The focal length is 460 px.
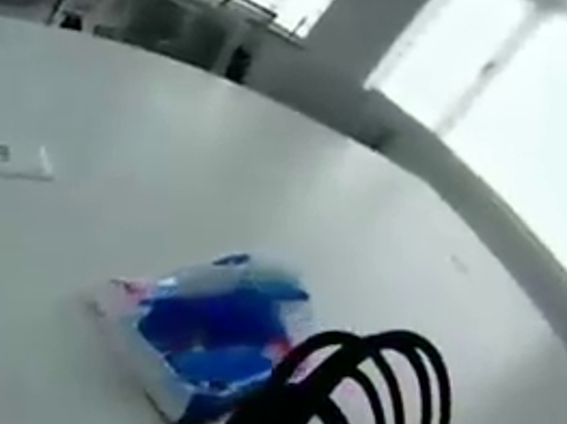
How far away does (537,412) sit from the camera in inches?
21.41

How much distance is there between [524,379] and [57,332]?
65.3 centimetres

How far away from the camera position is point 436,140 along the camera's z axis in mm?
2459

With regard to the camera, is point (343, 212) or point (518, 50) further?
point (518, 50)

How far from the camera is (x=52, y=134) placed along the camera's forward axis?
0.40 meters

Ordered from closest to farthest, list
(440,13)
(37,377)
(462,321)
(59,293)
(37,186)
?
(37,377) → (59,293) → (37,186) → (462,321) → (440,13)

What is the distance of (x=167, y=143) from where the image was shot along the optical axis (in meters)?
0.52

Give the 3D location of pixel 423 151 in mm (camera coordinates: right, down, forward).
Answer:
(777, -374, 2501)

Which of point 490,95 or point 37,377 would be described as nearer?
point 37,377

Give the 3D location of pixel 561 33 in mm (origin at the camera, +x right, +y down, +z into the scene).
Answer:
(1476, -1106, 2039)

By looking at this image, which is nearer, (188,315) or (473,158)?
(188,315)

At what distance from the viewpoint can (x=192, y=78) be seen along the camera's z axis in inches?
34.57

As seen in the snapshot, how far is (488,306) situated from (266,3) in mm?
3479

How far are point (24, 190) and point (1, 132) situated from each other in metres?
0.10

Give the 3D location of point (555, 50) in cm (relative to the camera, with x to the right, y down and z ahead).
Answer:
(142.7, -99.2, 206.1)

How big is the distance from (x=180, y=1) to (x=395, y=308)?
158.1cm

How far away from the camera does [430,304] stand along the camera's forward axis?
574 mm

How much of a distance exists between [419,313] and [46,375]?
44.4 cm

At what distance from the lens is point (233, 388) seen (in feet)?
0.76

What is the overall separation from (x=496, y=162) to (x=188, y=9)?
163.0 centimetres

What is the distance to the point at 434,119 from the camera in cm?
251.8

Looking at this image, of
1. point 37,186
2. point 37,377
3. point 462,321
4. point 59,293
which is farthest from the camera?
point 462,321

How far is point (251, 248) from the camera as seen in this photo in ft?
1.36
